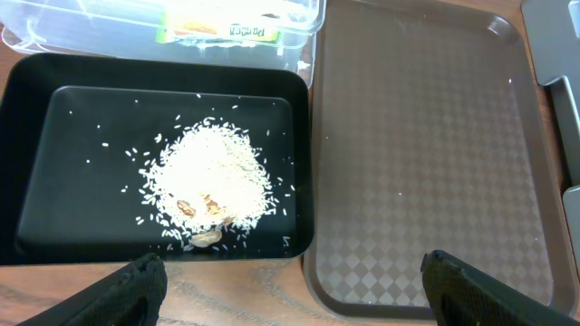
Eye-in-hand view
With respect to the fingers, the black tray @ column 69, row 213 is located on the left.
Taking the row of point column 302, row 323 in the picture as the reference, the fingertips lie above it.
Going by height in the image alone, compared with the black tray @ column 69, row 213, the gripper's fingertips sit lower.
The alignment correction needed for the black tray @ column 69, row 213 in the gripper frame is 8.0 inches left and 3.4 inches down.
